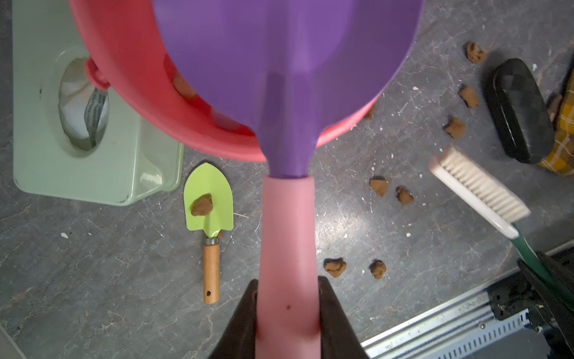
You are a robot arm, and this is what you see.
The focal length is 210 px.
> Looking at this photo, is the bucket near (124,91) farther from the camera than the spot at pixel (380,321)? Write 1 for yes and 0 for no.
1
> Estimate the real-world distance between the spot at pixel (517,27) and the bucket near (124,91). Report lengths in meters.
0.527
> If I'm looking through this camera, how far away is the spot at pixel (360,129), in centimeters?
32.5
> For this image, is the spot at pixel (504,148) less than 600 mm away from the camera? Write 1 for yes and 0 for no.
1
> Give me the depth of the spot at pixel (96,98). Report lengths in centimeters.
20.0
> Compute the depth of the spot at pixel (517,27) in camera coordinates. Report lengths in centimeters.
32.1
